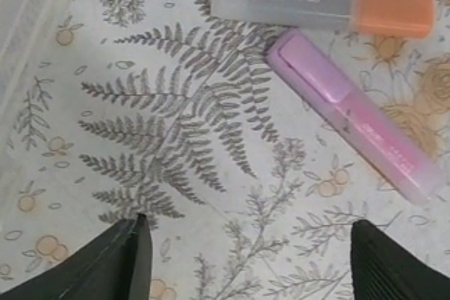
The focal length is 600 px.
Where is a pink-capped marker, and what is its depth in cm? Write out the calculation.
Pixel: (299, 61)
Endpoints: (278, 41), (433, 194)
Size in the image = √((433 − 278)² + (194 − 41)²) = 218 px
Physical size ≈ 11.6 cm
Distance from the camera = focal length × physical size ÷ size in the image = 600 × 11.6 ÷ 218 = 31.9 cm
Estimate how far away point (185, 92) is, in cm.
31.8
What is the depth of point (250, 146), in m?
0.32
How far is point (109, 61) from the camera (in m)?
0.31
